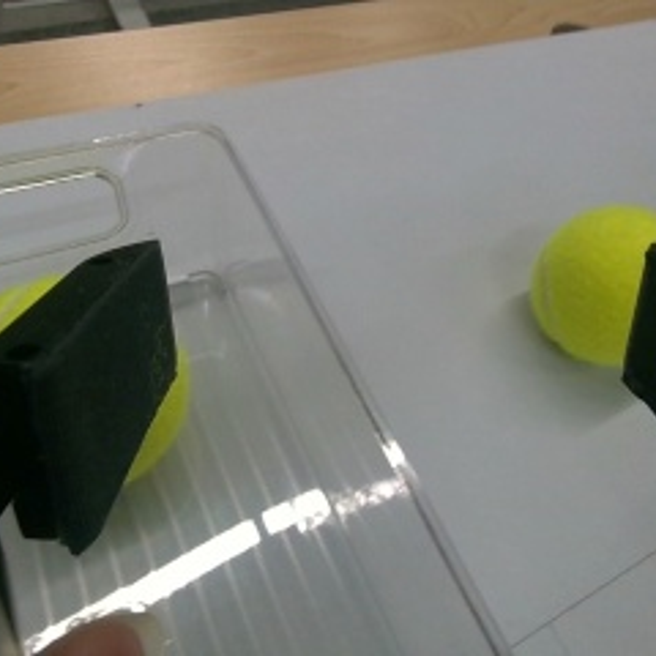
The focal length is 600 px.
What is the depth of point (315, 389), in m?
0.233
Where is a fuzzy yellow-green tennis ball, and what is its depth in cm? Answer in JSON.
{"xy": [591, 263], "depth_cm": 22.3}
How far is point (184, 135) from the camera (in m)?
0.194
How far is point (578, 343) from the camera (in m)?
0.236
